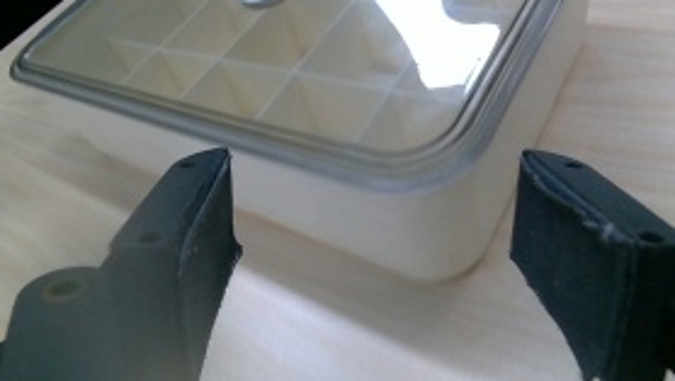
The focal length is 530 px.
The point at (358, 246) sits 23.0 cm from the camera.
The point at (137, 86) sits 25.7 cm from the camera.
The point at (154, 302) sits 7.1 cm from the camera.
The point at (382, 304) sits 22.9 cm from the camera.
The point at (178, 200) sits 8.1 cm from the camera.
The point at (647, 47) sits 27.6 cm from the camera.
